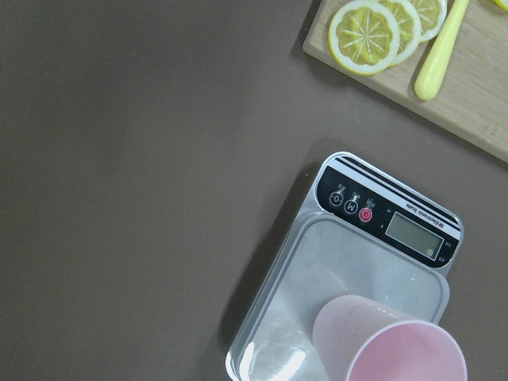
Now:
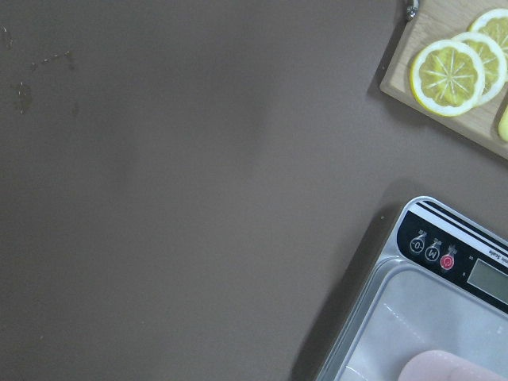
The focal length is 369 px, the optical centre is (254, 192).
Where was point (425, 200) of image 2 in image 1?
[343, 155]
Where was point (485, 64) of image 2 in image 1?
[400, 24]
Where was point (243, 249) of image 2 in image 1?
[169, 205]
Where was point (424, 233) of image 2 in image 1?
[343, 187]
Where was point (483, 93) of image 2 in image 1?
[399, 52]
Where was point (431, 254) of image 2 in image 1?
[350, 207]
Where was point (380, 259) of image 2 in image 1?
[300, 213]
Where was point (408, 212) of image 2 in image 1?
[327, 167]
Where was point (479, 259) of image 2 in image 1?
[396, 213]
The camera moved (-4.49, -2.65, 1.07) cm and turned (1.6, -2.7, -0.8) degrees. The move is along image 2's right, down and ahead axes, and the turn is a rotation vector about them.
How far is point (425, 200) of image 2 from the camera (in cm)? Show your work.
Same point in image 1: (343, 155)
Lens distortion: small
With the camera's turn undone = (343, 155) rotated by (-1.6, 2.7, 0.8) degrees = (362, 166)
Disparity in x = 362 - 425 = -63 px
Pixels from centre = 362 - 254 = 108 px
Depth = (focal length * move right - pixels from centre * move ahead) / disparity = (369 * (-4.49) - 108 * 1.07) / (-63) = (-1656.81 - 115.56) / (-63) = -1772.37 / (-63) = 28.1 cm
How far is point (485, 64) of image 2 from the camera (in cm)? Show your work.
Same point in image 1: (400, 24)
Lens distortion: small
With the camera's turn undone = (400, 24) rotated by (-1.6, 2.7, 0.8) degrees = (421, 35)
Disparity in x = 421 - 485 = -64 px
Pixels from centre = 421 - 254 = 167 px
Depth = (focal length * move right - pixels from centre * move ahead) / disparity = (369 * (-4.49) - 167 * 1.07) / (-64) = (-1656.81 - 178.69) / (-64) = -1835.5 / (-64) = 28.7 cm
